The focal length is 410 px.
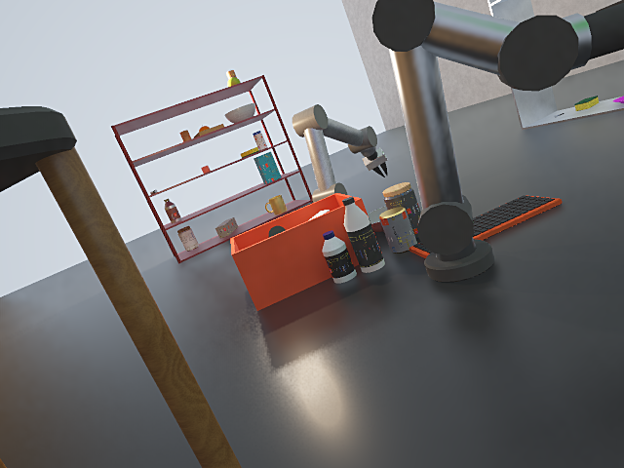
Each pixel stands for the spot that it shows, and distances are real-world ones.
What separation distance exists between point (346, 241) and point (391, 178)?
3.912 ft

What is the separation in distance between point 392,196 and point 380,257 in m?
0.19

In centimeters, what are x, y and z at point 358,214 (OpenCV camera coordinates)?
(11.6, -5.0, 102.8)

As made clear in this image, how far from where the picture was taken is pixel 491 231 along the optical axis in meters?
0.97

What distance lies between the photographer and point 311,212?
1.35 metres

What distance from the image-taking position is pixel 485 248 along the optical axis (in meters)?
0.84

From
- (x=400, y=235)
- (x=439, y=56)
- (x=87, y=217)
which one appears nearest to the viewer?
(x=87, y=217)

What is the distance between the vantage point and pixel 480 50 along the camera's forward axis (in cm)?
67.2

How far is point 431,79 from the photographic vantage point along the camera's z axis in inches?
29.35

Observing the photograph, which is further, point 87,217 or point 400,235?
point 400,235

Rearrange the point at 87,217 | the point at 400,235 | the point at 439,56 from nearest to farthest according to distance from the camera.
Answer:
the point at 87,217
the point at 439,56
the point at 400,235

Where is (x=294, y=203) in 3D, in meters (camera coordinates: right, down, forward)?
(-0.112, -0.201, 2.681)

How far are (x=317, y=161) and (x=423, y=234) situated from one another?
0.67 m

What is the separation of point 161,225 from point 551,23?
6.573ft

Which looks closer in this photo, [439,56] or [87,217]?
[87,217]

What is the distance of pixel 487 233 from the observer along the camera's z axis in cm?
97.1

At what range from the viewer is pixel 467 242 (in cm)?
80.1

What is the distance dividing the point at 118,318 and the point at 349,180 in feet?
5.52

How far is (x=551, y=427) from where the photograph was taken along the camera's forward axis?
1.433 feet

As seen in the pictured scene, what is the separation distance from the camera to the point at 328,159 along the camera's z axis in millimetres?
1412

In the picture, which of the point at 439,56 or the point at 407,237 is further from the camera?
the point at 407,237

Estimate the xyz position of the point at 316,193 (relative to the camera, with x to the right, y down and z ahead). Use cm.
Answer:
(1.5, -14.1, 142.8)

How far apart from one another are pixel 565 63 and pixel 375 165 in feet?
3.77
